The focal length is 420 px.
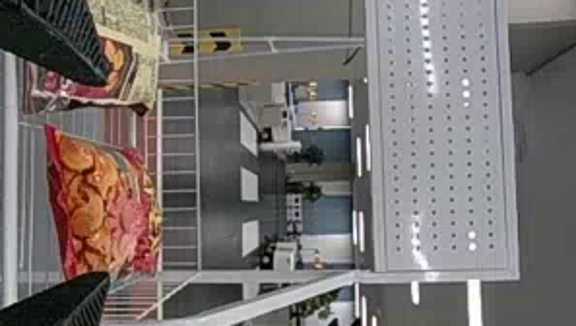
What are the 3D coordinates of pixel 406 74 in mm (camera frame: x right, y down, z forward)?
(163, -122, 595)

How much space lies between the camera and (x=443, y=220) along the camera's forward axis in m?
0.580

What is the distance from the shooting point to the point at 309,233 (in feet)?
26.533

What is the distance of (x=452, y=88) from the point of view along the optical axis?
0.593 meters

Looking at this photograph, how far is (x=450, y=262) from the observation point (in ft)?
1.888

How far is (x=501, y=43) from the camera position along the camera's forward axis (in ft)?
1.957

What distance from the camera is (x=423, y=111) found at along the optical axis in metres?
0.590

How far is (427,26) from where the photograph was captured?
0.597 meters

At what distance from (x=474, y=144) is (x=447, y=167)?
0.049 meters

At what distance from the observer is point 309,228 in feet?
26.548

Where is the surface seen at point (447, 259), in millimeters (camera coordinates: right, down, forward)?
(215, 131, 576)

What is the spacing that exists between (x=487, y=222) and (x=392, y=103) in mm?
206

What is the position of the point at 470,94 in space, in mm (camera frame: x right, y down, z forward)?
(250, -94, 592)

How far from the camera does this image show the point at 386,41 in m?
0.598

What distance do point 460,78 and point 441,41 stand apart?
0.058m
